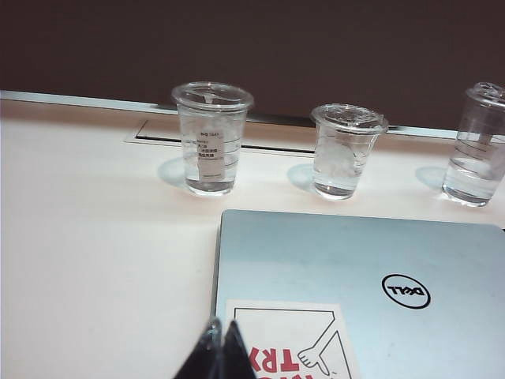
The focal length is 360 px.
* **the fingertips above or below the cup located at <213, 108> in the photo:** below
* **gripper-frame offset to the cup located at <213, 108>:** 4.4cm left; 3.3cm down; 32.3cm forward
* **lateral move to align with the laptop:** 14.6cm right
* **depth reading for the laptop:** 31.7cm
